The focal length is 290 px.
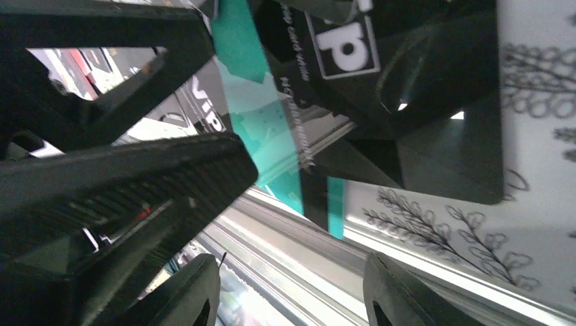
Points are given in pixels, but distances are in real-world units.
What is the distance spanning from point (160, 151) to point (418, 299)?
0.061m

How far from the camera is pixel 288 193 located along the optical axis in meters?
0.112

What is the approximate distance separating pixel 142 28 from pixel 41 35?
0.083ft

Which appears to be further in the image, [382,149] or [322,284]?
[322,284]

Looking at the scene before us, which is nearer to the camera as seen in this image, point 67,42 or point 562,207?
point 562,207

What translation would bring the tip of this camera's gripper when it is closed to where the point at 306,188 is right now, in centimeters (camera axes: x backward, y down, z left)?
(-0.5, -2.6, -0.4)

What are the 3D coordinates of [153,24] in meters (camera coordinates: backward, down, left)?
(-0.084, -0.041, 0.040)

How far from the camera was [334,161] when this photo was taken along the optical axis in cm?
8.2

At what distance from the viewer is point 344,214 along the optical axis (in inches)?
3.66

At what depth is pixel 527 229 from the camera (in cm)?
5.3

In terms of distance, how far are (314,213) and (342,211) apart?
1.5 cm

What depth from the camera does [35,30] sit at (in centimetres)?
7.6

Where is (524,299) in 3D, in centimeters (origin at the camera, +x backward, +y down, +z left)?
(-6.4, 2.9, -5.2)

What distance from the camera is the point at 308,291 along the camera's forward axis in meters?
0.146

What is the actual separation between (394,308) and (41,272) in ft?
0.298

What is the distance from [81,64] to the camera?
0.982 ft

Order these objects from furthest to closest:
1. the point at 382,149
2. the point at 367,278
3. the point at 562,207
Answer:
1. the point at 367,278
2. the point at 382,149
3. the point at 562,207

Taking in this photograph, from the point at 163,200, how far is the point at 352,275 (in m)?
0.080

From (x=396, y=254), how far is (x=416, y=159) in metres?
0.036

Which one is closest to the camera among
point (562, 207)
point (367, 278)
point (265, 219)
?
point (562, 207)

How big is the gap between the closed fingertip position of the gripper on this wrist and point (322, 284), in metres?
0.043

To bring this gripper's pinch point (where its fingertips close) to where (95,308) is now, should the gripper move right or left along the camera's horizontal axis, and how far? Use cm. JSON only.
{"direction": "left", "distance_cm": 4.8}

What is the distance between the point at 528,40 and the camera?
0.131ft

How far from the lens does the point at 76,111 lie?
4.20 inches

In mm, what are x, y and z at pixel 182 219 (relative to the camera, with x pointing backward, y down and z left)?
(-67, 12, 25)

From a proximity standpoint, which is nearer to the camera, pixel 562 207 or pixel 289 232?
pixel 562 207

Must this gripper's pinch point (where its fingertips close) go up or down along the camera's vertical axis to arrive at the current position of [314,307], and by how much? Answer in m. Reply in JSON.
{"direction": "down", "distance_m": 0.039}
